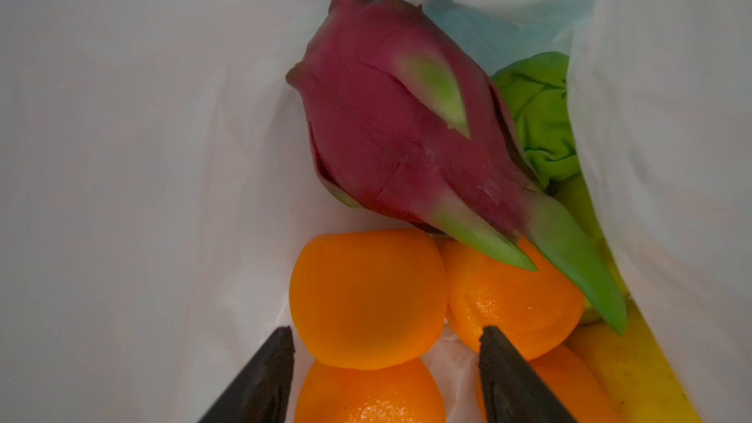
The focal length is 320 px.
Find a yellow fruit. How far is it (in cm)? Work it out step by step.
Position in the image: (627, 363)
Edge pixels: (618, 411), (675, 377)
Span in pixels = sqrt((675 - 618)**2 + (411 - 377)**2) = 66 px
Real span ~ 2.9 cm
Distance = focal length * real span / span in pixels = 320 * 2.9 / 66 = 14.1 cm
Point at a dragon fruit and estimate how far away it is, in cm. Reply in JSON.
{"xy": [415, 148], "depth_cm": 12.4}
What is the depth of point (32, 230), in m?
0.183
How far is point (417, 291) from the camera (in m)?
0.142
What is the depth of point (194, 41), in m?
0.203
